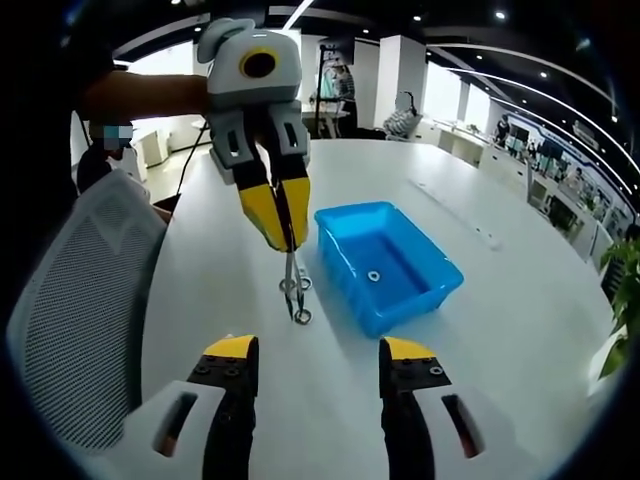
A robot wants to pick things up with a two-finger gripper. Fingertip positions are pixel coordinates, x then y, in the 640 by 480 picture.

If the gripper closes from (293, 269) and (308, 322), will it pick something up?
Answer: Yes

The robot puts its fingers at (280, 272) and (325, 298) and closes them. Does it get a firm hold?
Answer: Yes

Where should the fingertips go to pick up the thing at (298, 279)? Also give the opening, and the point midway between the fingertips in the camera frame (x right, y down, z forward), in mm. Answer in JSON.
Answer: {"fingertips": [[297, 321], [300, 269]], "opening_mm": 72, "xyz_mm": [-24, 54, 229]}

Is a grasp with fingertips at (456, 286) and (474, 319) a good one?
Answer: No

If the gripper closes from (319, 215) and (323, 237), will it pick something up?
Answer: No

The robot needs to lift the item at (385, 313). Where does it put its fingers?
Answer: [[335, 315], [367, 279]]

